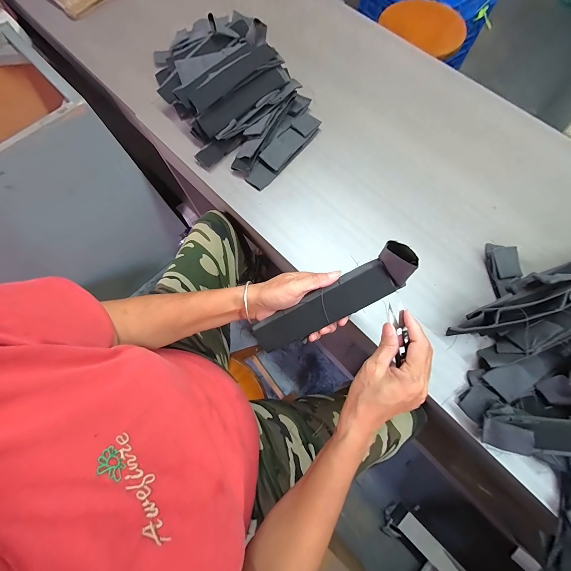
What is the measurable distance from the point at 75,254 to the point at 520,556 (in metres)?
1.64

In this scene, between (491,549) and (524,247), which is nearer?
(524,247)

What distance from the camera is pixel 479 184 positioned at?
0.53 meters

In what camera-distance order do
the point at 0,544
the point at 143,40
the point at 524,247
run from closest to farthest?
the point at 0,544, the point at 524,247, the point at 143,40

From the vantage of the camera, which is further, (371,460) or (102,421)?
(371,460)

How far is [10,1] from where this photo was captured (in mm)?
744

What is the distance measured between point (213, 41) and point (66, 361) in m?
0.64

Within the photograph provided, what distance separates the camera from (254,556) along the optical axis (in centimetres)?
28.5

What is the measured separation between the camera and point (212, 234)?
0.54 m

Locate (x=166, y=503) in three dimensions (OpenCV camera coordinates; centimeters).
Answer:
(-9.6, 17.7, 21.3)

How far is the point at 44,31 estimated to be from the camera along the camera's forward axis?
72.8 centimetres

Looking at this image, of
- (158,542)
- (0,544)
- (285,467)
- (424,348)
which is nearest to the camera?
(0,544)

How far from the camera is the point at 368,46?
62.7 centimetres

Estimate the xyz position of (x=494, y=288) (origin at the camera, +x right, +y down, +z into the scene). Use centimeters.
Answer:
(36.2, 0.5, 45.4)

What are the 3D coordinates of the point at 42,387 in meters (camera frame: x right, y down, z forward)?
(-0.169, 0.071, 0.183)

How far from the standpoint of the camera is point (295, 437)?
43.3 centimetres

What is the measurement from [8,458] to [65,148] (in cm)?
74.1

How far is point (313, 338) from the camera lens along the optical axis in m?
0.34

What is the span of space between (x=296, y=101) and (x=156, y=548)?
696 mm

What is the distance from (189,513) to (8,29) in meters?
1.17

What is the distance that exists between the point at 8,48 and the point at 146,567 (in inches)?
47.43

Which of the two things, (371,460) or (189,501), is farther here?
(371,460)

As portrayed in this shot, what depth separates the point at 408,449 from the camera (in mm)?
1000
